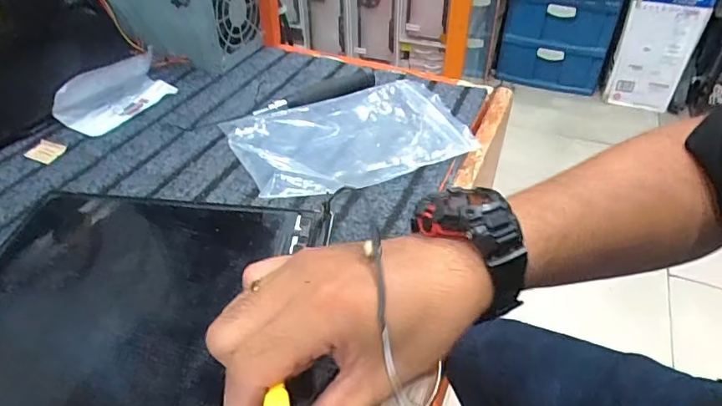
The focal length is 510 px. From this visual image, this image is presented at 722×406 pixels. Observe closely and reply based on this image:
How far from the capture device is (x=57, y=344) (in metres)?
0.279

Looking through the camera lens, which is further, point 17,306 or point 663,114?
point 663,114

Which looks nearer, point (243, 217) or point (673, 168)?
point (673, 168)

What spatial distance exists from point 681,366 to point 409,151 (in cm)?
105.7

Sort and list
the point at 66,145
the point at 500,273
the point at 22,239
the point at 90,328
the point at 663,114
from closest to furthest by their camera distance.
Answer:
1. the point at 500,273
2. the point at 90,328
3. the point at 22,239
4. the point at 66,145
5. the point at 663,114

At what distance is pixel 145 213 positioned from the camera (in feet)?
1.164

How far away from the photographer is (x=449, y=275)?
0.237 meters

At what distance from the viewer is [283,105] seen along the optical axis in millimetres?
467

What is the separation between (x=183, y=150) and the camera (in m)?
0.430

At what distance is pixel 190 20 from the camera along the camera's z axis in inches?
20.23

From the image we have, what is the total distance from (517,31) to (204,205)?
2008 mm

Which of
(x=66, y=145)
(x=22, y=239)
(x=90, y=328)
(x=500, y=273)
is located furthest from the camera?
(x=66, y=145)

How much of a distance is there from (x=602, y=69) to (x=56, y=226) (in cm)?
219.4

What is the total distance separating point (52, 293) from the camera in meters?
0.308

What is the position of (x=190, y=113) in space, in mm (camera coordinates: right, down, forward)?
(-160, -84, 476)

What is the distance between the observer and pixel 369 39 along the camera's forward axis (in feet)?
3.528

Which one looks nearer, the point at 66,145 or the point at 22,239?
the point at 22,239

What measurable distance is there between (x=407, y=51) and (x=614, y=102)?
1386mm

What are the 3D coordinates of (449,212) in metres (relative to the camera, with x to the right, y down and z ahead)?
(0.045, 0.005, 0.255)

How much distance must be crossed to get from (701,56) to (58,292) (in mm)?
2223

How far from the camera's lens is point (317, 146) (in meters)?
0.431

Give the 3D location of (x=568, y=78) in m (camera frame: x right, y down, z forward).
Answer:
(0.885, -0.529, 2.159)

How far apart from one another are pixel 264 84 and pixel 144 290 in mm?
275
